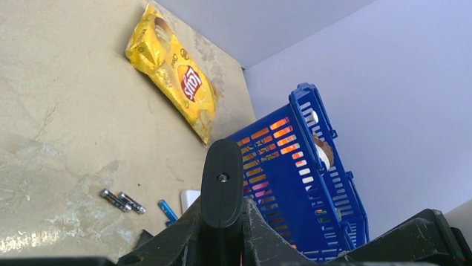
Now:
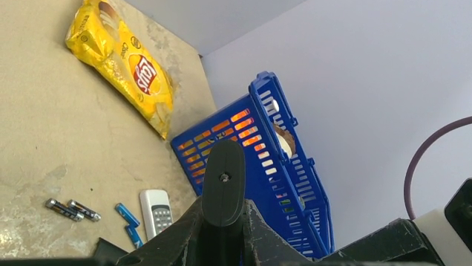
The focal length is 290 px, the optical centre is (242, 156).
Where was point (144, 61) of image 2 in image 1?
[191, 71]
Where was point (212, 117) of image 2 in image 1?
[252, 125]
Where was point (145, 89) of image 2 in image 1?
[190, 96]
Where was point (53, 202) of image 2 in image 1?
[106, 192]
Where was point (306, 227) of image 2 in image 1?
[342, 239]
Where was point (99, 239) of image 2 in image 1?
[143, 231]
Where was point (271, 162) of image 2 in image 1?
[309, 171]
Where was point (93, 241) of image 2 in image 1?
[137, 231]
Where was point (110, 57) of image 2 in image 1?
[162, 66]
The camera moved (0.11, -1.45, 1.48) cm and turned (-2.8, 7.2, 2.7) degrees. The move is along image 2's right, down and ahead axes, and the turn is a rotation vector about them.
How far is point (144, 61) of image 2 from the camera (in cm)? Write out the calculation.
In image 1: (191, 71)
Lens distortion: small
Corrected for the turn = (191, 71) rotated by (2.8, -7.2, -2.7) degrees = (147, 56)
Shift in y = 56 − 61 = -5 px, too small to triangulate
Depth ≈ 54.8 cm
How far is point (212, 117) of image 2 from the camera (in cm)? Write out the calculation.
In image 1: (252, 125)
Lens distortion: small
Corrected for the turn = (252, 125) rotated by (2.8, -7.2, -2.7) degrees = (214, 111)
Shift in y = 111 − 117 = -6 px, too small to triangulate
Depth ≈ 52.5 cm
